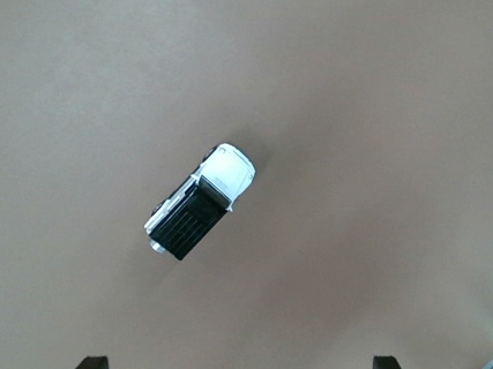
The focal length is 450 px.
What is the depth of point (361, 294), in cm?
55.6
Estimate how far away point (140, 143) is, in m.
0.463
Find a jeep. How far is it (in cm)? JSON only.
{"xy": [199, 204], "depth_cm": 44.4}
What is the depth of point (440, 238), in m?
0.559
